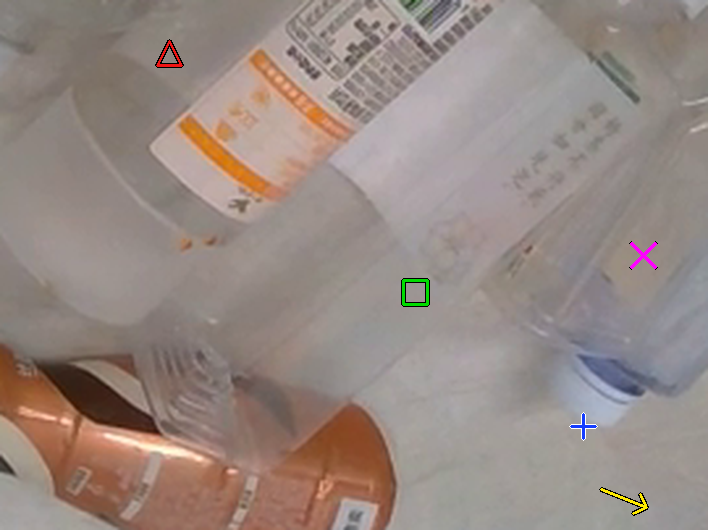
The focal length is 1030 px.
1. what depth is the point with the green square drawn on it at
roughly 0.287 meters
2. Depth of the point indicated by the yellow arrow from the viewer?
roughly 0.540 meters
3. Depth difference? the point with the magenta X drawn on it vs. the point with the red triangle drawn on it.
roughly 0.103 meters
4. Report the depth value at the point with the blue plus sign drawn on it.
roughly 0.471 meters
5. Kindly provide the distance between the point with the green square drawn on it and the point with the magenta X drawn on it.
roughly 0.097 meters
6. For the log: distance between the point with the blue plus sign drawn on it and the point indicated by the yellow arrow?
roughly 0.097 meters
